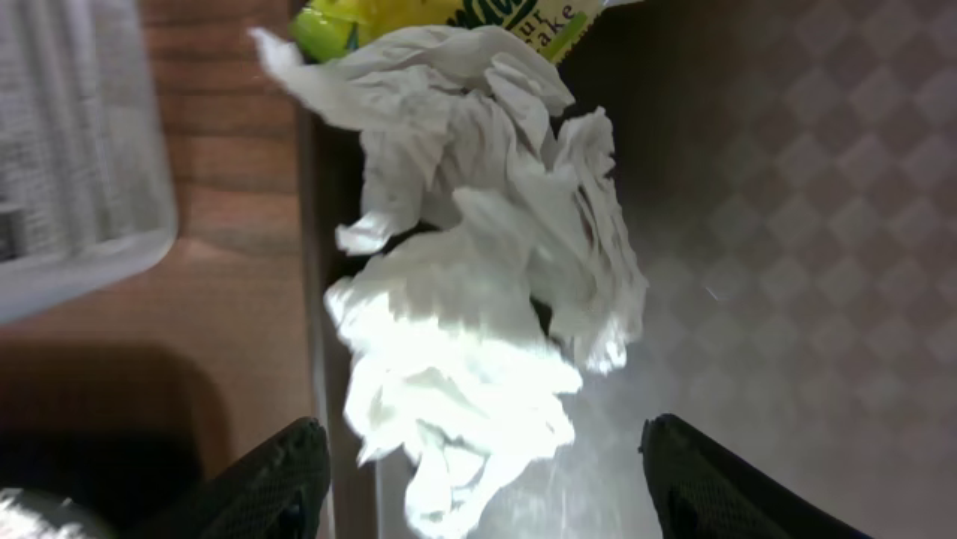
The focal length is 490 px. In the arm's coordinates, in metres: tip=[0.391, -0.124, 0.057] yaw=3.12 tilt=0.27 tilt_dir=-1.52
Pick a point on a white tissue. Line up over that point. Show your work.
White tissue: at (434, 337)
Spot straight below the gripper: (479, 382)
Offset right in the image ≈ -0.010 m
Offset up in the image ≈ 0.014 m
Image right, in the arm's axes = (cos(yaw), sin(yaw)) = (cos(3.12), sin(3.12)) = (-1.000, 0.022)
Image up, in the arm's axes = (-sin(yaw), cos(yaw)) = (-0.022, -1.000)
Move = offset right × image right + offset up × image up = -0.010 × (-1.000, 0.022) + 0.014 × (-0.022, -1.000) = (0.010, -0.014) m
Target = tip + move = (0.391, -0.124) + (0.010, -0.014) = (0.401, -0.138) m
Length of the move = √(0.010² + (-0.014)²) = 0.017 m
Already lined up (within 0.02 m)? 0.017 < 0.02, so yes
